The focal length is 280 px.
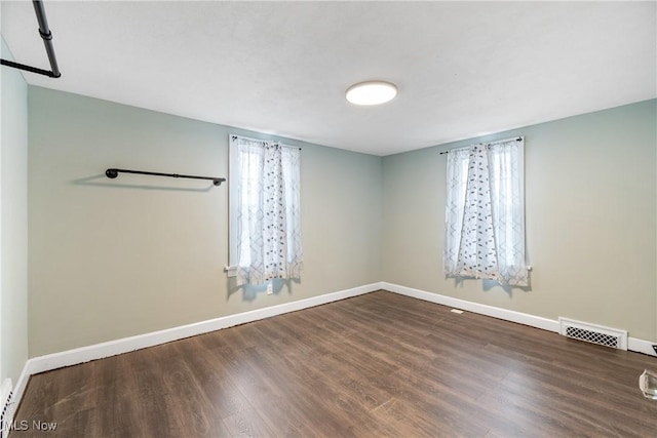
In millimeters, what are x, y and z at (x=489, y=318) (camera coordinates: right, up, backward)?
(1980, -1227, -3449)

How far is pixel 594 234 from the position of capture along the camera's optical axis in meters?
2.81

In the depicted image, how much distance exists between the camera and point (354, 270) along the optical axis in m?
4.50

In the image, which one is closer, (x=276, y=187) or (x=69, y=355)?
(x=69, y=355)

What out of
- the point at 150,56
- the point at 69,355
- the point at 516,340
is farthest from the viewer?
the point at 516,340

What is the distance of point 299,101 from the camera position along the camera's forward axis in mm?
2531

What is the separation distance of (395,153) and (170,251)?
3554 mm

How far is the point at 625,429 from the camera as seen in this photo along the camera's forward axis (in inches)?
63.5

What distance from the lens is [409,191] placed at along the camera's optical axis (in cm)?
445

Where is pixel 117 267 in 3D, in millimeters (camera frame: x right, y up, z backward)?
(-1925, -440, -2555)

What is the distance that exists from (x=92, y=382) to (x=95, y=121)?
2125mm

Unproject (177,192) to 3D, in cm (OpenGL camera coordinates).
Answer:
(-156, 27, -288)

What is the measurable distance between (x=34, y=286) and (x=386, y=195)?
14.2 ft

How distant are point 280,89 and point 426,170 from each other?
8.87 feet

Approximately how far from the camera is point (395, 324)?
3256 millimetres

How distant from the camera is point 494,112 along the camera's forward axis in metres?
2.79

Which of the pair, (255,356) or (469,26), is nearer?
(469,26)

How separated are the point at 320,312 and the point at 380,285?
1508 mm

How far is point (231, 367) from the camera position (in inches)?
91.2

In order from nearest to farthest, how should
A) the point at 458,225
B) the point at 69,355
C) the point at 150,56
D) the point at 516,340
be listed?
the point at 150,56, the point at 69,355, the point at 516,340, the point at 458,225

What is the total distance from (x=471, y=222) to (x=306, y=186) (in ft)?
7.40

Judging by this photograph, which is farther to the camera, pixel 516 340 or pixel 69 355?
pixel 516 340

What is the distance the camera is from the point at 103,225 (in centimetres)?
248
